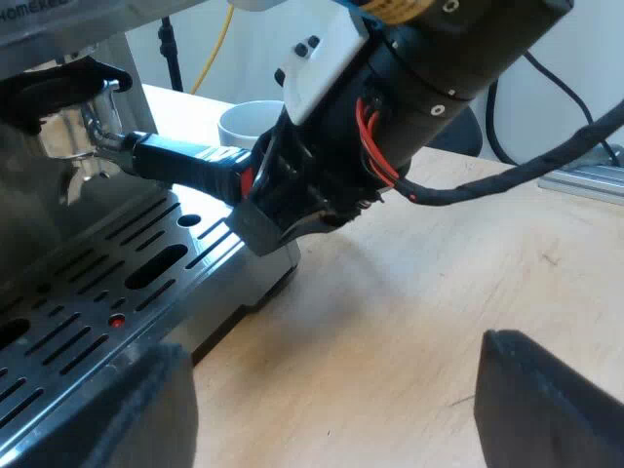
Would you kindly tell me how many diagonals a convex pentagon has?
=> A convex pentagon has five diagonals.
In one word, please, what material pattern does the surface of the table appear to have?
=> Wood
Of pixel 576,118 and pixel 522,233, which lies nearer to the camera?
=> pixel 522,233
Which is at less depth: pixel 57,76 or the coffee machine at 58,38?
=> coffee machine at 58,38
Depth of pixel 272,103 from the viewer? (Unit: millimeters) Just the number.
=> 565
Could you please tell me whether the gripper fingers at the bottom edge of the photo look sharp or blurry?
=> They look blurry.
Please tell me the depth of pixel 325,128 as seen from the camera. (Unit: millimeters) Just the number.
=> 267
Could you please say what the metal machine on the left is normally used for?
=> It is normally used for making coffee.
